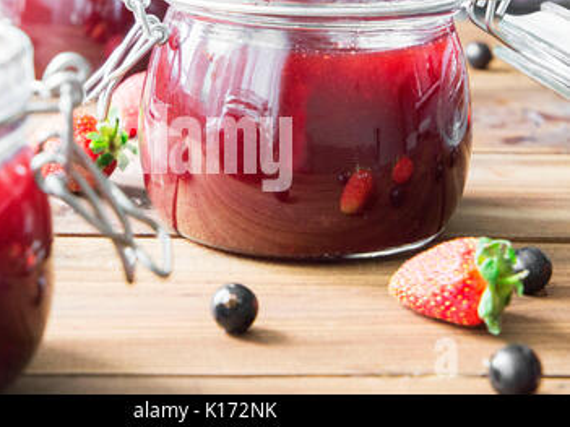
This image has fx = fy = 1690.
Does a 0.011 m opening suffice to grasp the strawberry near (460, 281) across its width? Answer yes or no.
No.
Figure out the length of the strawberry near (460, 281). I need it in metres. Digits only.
0.036
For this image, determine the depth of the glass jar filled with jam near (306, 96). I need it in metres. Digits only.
0.482
